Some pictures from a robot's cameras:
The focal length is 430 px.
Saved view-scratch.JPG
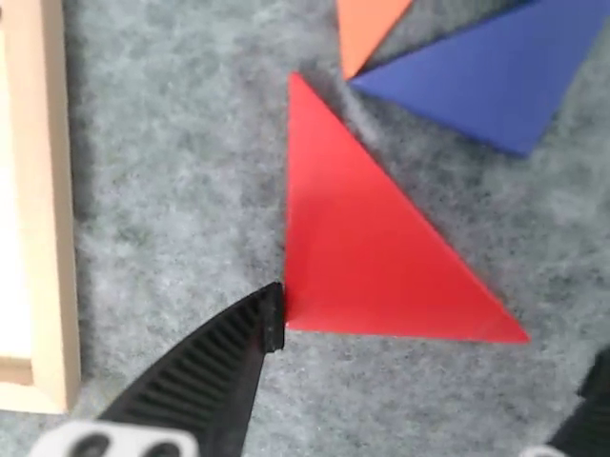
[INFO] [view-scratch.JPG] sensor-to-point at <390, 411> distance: 14 centimetres
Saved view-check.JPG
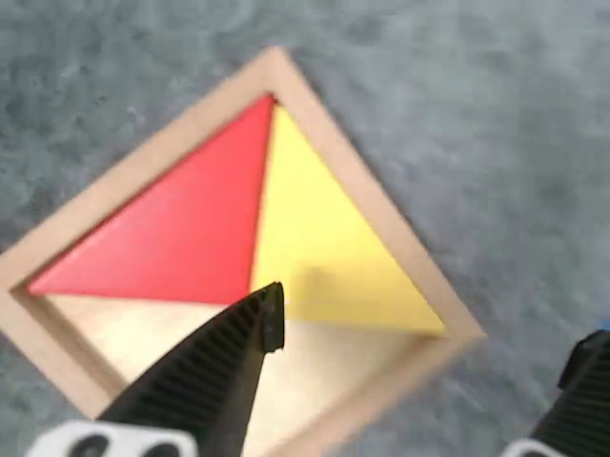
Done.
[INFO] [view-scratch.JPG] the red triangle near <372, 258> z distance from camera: 11 centimetres
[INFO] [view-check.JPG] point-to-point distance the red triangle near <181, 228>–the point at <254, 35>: 7 centimetres
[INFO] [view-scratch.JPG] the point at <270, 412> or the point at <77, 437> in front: The point at <77, 437>
